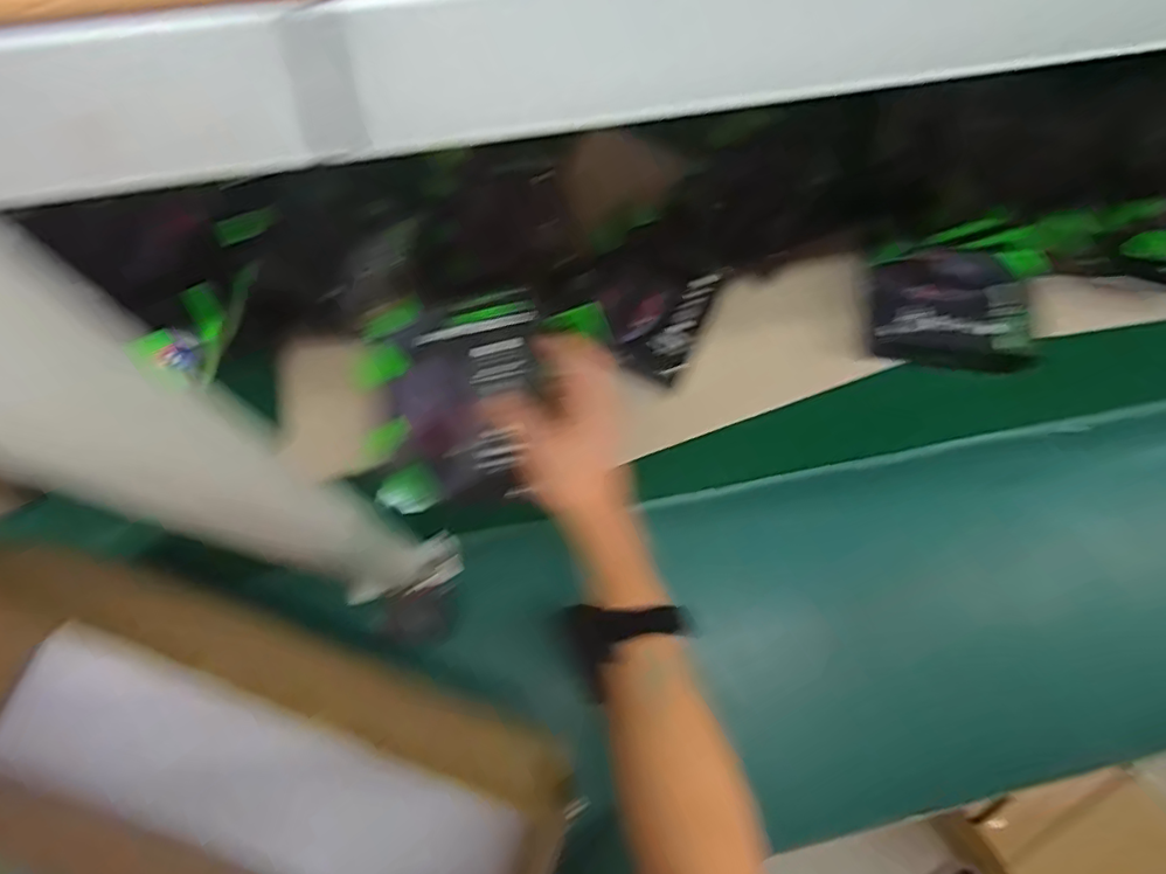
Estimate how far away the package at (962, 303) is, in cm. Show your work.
Edge pixels: (868, 311), (1030, 311)
True span ≈ 18.6 cm
Span in the image = 1030 - 868 = 162 px
Focal length ≈ 660 px
Distance = focal length * true span / span in the image = 660 * 18.6 / 162 = 75.8 cm
